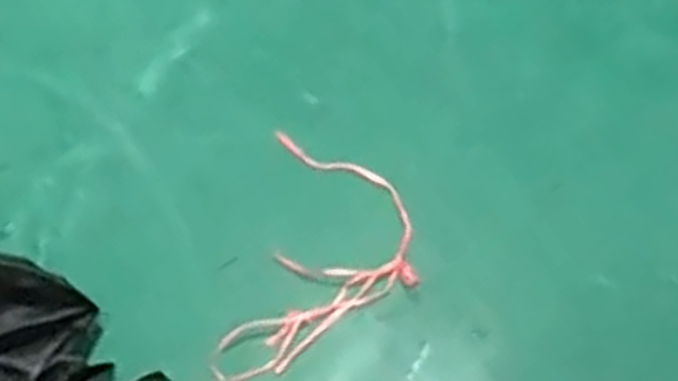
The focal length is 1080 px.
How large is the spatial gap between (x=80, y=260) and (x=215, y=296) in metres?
0.15

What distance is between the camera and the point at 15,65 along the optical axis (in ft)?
4.04

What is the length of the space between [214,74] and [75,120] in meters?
0.16

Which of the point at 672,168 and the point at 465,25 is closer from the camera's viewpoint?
the point at 672,168

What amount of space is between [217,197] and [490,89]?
12.40 inches

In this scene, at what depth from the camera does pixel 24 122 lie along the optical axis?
1185 mm

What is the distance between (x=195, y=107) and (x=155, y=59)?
0.08m

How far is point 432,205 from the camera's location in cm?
110.3

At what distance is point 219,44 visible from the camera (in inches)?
48.56

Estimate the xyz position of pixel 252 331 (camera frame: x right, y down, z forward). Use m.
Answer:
(-0.082, 0.134, 1.035)

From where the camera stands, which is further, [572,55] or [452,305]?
[572,55]

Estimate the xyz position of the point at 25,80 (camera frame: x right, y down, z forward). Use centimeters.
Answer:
(-34.5, -12.2, 121.9)

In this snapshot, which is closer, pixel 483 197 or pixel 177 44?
pixel 483 197

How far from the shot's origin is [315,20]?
4.051ft

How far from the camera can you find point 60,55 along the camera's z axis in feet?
4.05

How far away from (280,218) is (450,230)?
172mm

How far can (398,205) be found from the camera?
3.628ft

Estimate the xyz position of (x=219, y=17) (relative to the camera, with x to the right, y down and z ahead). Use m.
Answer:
(-0.137, -0.199, 1.253)

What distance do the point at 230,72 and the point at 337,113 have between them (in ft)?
0.44

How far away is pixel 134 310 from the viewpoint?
106.0 centimetres

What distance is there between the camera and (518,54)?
1.20m
